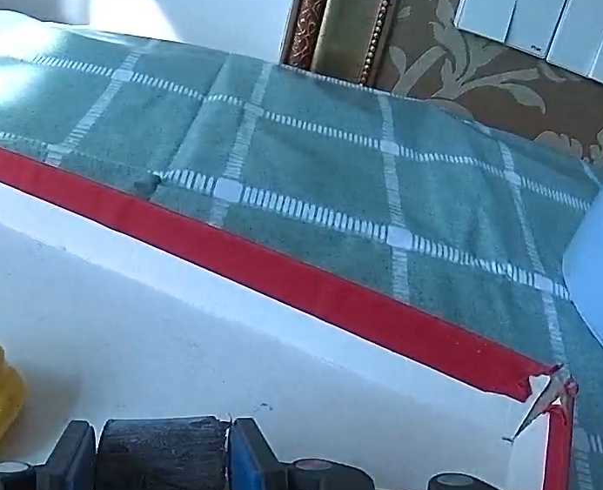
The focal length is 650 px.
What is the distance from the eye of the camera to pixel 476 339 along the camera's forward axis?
0.232 meters

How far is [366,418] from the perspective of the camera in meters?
0.230

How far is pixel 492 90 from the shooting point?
54.9 centimetres

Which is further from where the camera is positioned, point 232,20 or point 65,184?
point 232,20

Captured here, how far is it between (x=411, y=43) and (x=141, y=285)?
1.214 ft

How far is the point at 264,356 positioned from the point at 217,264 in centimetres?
3.9

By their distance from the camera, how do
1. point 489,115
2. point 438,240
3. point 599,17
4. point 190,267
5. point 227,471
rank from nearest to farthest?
1. point 227,471
2. point 190,267
3. point 438,240
4. point 599,17
5. point 489,115

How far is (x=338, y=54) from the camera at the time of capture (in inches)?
20.82

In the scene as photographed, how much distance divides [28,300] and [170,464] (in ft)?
0.417

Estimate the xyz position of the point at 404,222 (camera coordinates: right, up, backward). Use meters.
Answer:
(0.056, 0.012, -0.351)

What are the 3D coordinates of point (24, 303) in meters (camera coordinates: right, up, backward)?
(-0.104, -0.022, -0.231)

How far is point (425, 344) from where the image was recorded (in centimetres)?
23.6

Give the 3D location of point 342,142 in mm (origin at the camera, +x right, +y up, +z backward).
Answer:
(27, 65, -412)

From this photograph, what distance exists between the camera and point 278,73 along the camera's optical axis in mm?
476

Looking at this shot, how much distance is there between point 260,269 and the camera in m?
0.242

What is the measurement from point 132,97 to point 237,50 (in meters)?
0.265

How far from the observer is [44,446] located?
0.611 feet

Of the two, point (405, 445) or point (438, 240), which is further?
point (438, 240)

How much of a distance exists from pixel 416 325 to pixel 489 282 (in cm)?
11.1

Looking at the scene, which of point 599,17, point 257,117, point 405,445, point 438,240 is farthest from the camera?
point 599,17

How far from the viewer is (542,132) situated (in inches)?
22.38

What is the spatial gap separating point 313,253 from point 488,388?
0.109m
